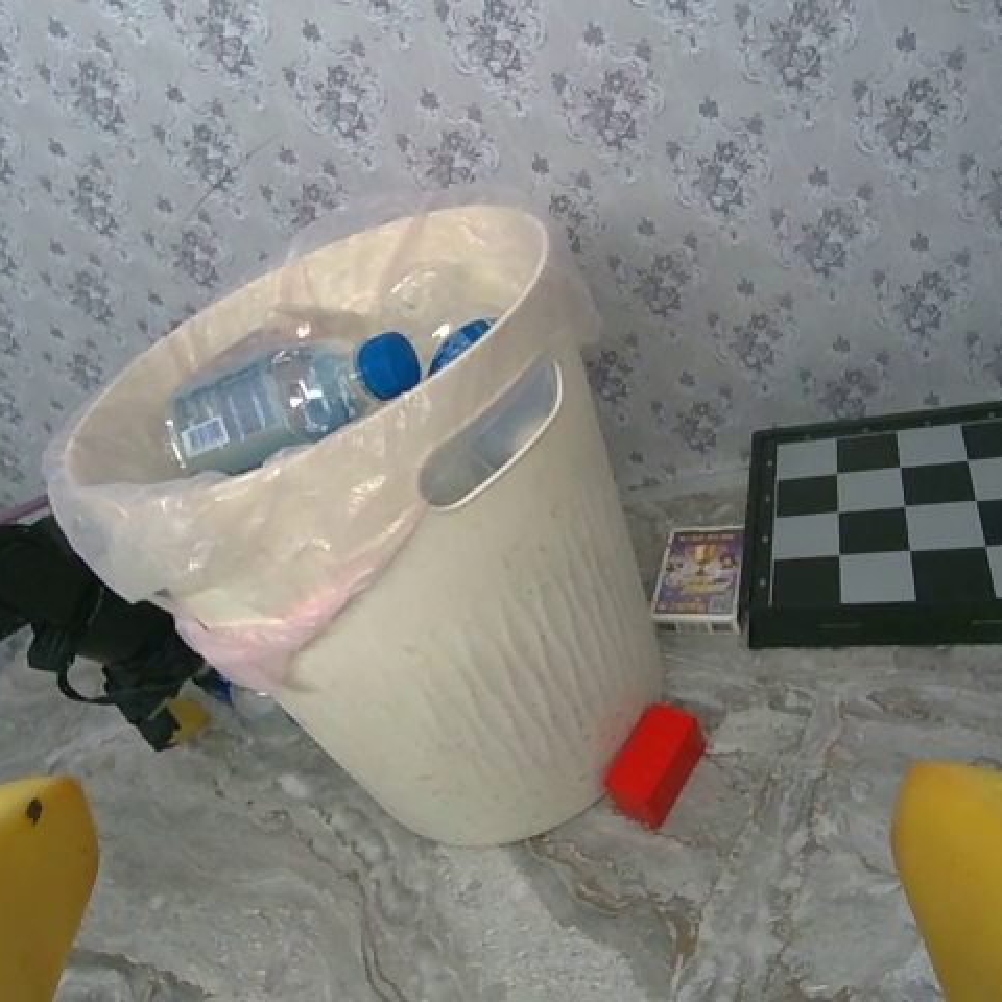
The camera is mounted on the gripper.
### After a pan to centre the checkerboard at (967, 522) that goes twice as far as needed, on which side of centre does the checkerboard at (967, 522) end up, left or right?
left

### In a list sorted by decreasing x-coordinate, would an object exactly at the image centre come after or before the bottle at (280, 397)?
before

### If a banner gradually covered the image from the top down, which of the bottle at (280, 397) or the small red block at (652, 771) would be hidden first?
the bottle

